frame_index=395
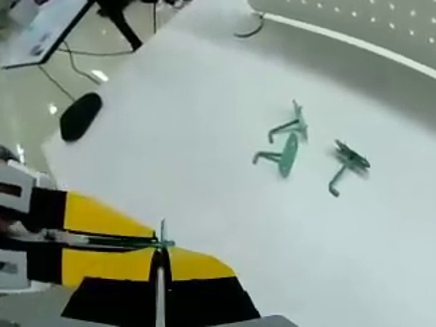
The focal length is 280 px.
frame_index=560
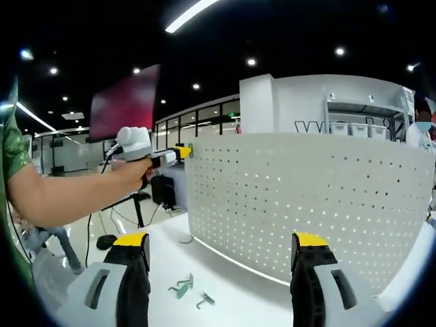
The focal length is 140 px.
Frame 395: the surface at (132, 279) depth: 0.081m
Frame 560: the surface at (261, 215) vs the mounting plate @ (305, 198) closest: the mounting plate @ (305, 198)
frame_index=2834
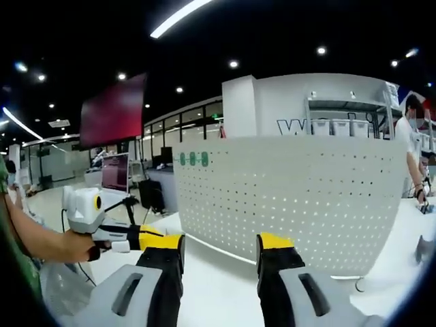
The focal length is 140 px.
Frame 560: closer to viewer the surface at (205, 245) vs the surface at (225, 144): the surface at (225, 144)
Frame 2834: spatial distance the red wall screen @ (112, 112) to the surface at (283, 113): 2.659m
